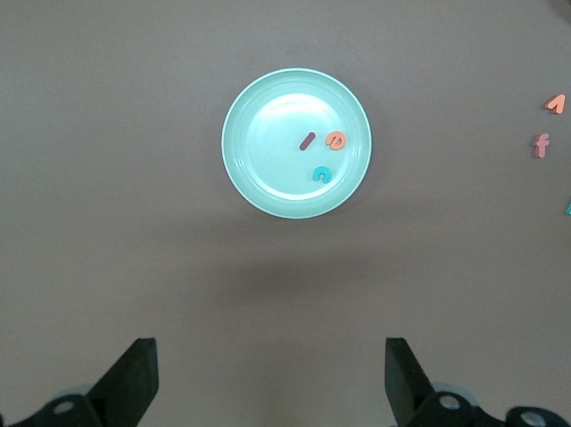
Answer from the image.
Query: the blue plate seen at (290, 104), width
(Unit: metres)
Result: 0.197
